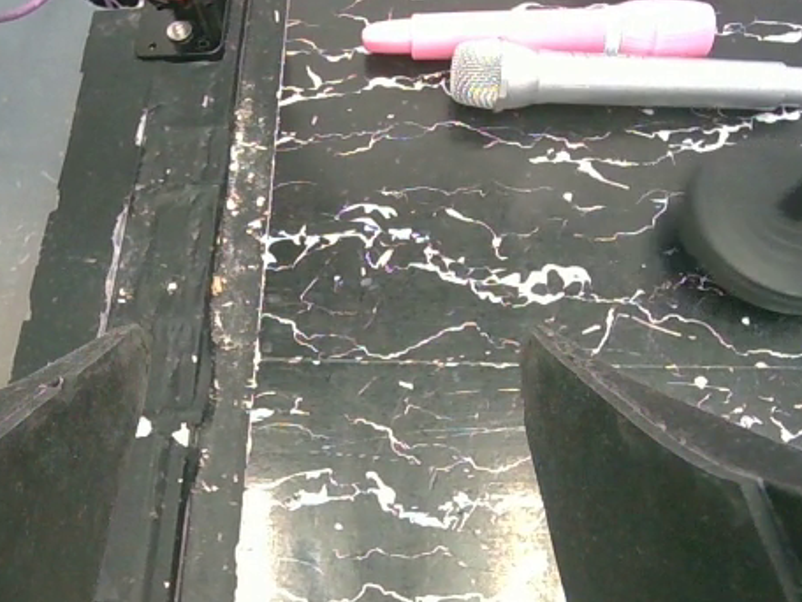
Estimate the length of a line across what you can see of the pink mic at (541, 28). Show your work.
Real size ~ 23.4 cm
Edge pixels: (364, 30), (714, 27)
Size in pixels = sqrt((714 - 364)**2 + (30 - 27)**2) = 350 px
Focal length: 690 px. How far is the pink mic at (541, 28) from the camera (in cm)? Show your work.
Depth = focal length * real size / size in pixels = 690 * 23.4 / 350 = 46.1 cm
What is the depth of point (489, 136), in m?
0.473
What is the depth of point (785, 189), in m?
0.392
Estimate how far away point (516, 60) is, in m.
0.444
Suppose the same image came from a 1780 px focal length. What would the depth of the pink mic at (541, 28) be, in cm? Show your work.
Depth = focal length * real size / size in pixels = 1780 * 23.4 / 350 = 119.0 cm
